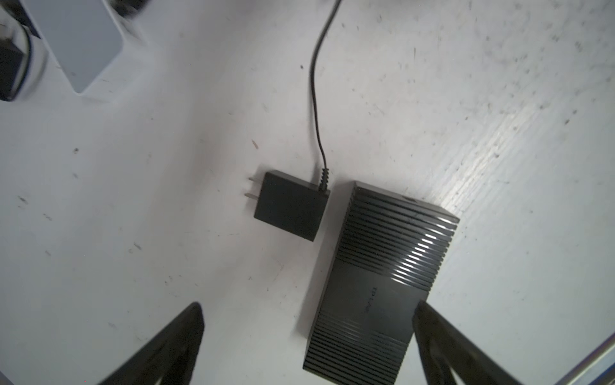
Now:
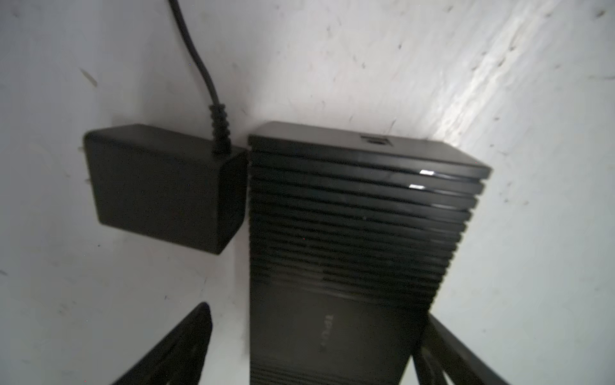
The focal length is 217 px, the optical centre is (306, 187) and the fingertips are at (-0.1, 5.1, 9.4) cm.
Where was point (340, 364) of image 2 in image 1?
[374, 322]
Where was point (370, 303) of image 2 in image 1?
[398, 282]
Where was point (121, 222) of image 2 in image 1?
[264, 217]
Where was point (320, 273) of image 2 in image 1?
[374, 259]
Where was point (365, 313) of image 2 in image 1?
[394, 288]
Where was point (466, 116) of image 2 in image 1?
[442, 190]
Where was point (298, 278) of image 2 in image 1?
[362, 260]
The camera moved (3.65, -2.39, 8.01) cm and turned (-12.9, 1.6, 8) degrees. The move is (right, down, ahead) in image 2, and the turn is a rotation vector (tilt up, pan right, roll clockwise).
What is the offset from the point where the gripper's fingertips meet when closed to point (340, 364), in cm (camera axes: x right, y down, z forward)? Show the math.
In image 1: (374, 322)
Lens distortion: small
Corrected for the turn = (374, 322) rotated by (12.9, -1.6, -8) degrees = (374, 252)
Parallax in y = 252 - 364 = -112 px
Pixels from centre = 252 - 187 = 65 px
Depth = (focal length * move down - pixels from centre * move ahead) / parallax = (217 * (-2.39) - 65 * 8.01) / (-112) = (-518.63 - 520.65) / (-112) = -1039.28 / (-112) = 9.3 cm
Right of the camera ≈ 1.5 cm
Down from the camera ≈ 7.1 cm
From the fingertips = (right, down, depth) - fingertips = (1.5, 7.1, 9.3) - (-0.1, 5.1, 9.4) = (1.6, 2.0, -0.1) cm
Is that point where the fingertips would close? maybe
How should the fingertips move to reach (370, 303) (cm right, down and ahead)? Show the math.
In image 1: (398, 282)
Lens distortion: small
Corrected for the turn = (398, 282) rotated by (12.9, -1.6, -8) degrees = (394, 216)
Parallax in y = 216 - 303 = -87 px
Pixels from centre = 216 - 187 = 29 px
Depth = (focal length * move down - pixels from centre * move ahead) / parallax = (217 * (-2.39) - 29 * 8.01) / (-87) = (-518.63 - 232.29) / (-87) = -750.92 / (-87) = 8.6 cm
Right of the camera ≈ 2.6 cm
Down from the camera ≈ 4.3 cm
From the fingertips = (right, down, depth) - fingertips = (2.6, 4.3, 8.6) - (-0.1, 5.1, 9.4) = (2.7, -0.8, -0.8) cm
Is that point where the fingertips would close? maybe
